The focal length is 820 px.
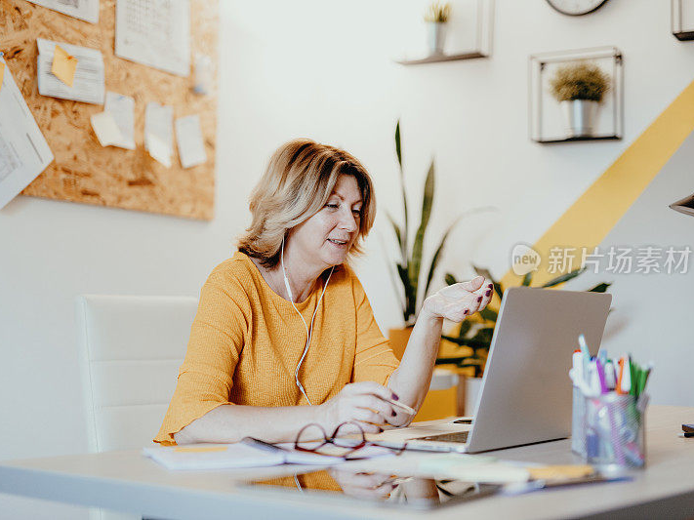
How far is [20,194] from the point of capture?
2.50 meters

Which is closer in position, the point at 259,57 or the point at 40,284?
the point at 40,284

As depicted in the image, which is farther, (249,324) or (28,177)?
(28,177)

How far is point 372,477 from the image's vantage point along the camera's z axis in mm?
1042

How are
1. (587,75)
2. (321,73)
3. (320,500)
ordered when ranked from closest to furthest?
(320,500)
(587,75)
(321,73)

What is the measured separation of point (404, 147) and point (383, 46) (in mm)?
490

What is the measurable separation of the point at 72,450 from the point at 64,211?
776 mm

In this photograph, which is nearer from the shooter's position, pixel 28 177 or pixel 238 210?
pixel 28 177

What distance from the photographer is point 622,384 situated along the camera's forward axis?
45.7 inches

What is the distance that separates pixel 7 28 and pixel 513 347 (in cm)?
191

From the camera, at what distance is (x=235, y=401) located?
1715 millimetres

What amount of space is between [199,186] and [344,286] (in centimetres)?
131

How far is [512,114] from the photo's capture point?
11.1 ft

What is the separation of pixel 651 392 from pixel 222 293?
2.07 meters

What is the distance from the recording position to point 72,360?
2666 mm

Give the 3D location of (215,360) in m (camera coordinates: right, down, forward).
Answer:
(-0.25, 0.19, 1.57)

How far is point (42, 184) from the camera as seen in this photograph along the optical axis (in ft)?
8.37

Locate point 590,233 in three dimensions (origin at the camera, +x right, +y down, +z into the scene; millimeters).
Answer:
(958, -104, 3230)

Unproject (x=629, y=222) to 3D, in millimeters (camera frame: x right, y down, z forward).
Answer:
(1089, -143, 3165)

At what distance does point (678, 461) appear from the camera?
4.16 ft

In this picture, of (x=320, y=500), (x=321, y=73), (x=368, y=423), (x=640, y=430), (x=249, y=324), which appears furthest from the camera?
(x=321, y=73)

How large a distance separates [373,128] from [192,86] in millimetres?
921

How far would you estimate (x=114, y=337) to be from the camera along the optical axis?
175 cm
